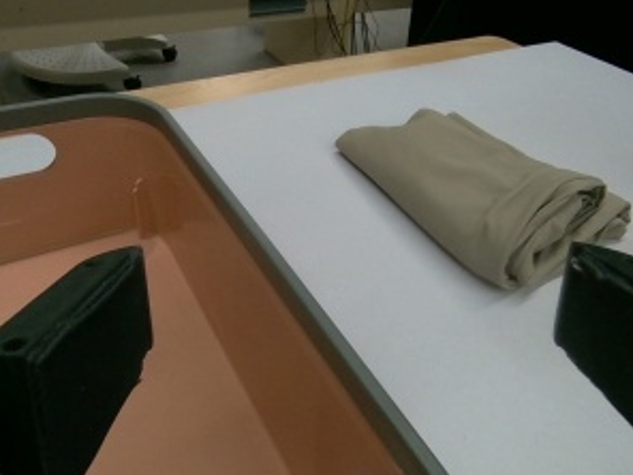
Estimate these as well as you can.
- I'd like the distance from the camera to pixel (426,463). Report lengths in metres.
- 0.112m
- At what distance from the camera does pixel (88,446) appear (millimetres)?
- 70mm
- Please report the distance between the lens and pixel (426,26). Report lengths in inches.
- 55.9in
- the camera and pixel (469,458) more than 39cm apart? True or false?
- false
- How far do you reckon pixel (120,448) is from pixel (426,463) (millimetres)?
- 139mm
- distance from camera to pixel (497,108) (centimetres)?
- 48.5cm
